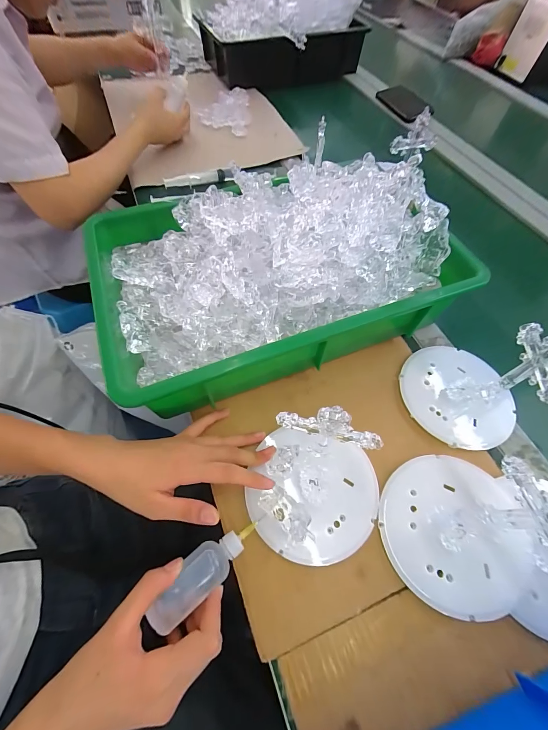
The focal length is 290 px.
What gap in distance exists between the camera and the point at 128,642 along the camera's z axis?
0.681ft

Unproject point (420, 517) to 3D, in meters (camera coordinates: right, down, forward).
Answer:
(0.140, 0.146, 0.281)

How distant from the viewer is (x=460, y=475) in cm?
29.6

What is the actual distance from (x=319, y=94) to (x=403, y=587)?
109.7 centimetres

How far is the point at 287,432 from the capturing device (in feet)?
1.049

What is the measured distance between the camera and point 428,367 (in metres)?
0.367

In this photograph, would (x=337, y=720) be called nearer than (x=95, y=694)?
No

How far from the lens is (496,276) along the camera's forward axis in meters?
0.978

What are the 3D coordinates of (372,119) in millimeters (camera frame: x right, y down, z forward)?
(266, -660, 791)

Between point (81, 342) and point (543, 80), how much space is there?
129.4 cm

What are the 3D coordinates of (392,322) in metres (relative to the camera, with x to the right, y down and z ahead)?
(0.139, -0.050, 0.346)

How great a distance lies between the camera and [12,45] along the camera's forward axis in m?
0.401

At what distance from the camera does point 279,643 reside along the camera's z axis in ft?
0.792

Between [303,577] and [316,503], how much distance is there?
0.061 meters

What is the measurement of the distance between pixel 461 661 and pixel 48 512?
1.462ft

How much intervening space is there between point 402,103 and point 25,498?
1103 mm

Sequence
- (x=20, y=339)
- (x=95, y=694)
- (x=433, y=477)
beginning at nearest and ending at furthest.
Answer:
(x=95, y=694)
(x=433, y=477)
(x=20, y=339)

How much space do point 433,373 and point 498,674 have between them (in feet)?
0.882

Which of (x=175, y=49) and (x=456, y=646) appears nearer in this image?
(x=456, y=646)

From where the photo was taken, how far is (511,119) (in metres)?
0.865

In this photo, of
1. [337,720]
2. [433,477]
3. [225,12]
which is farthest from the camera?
[225,12]

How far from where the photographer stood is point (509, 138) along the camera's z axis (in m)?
0.930
